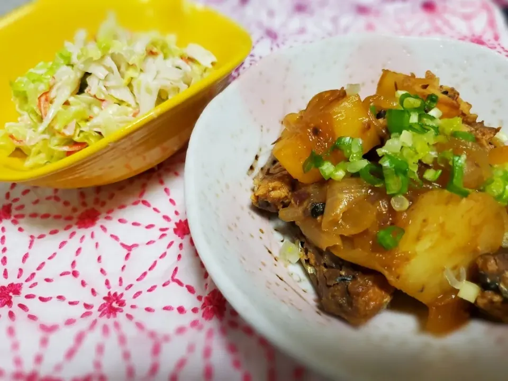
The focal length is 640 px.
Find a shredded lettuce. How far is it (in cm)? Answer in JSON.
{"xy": [97, 90], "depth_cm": 28.2}
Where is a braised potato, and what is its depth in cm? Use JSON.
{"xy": [323, 131], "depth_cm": 22.6}
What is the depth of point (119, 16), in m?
0.328
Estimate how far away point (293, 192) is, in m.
0.231
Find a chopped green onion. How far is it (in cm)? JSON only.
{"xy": [457, 177], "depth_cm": 20.9}
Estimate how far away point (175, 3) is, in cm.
32.4
